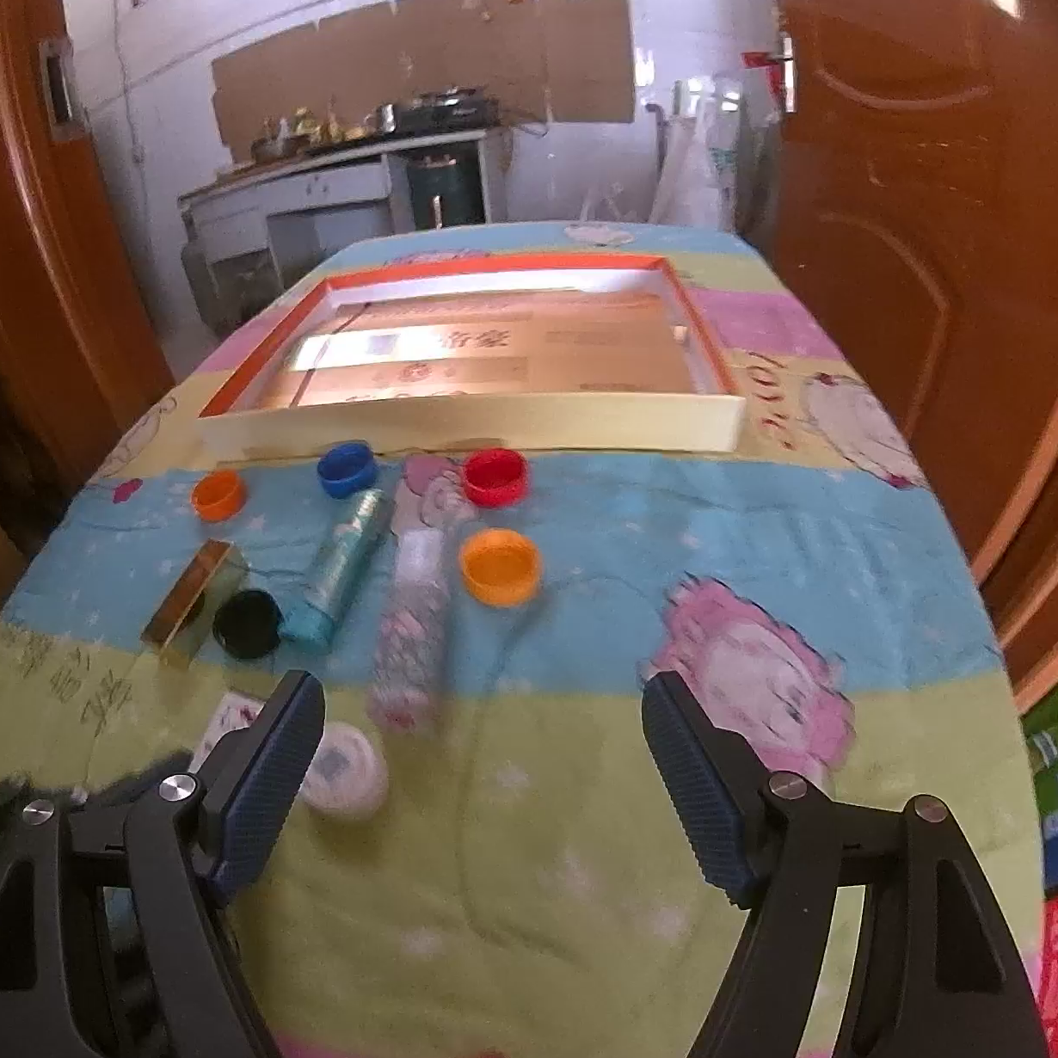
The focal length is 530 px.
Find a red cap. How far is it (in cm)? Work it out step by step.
Pixel: (495, 474)
Opposite edges: (463, 478), (528, 478)
Size in pixels = 528 - 463 = 65 px
Physical size ≈ 3.0 cm
Depth = focal length × physical size / size in pixels = 530 × 3.0 / 65 = 24.5 cm
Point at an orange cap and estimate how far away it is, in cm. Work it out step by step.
Pixel: (499, 563)
Opposite edges: (460, 567), (540, 567)
Size in pixels = 540 - 460 = 80 px
Physical size ≈ 3.1 cm
Depth = focal length × physical size / size in pixels = 530 × 3.1 / 80 = 20.5 cm
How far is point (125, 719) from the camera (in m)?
0.18
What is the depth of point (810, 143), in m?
0.62
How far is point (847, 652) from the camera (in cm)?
16.7
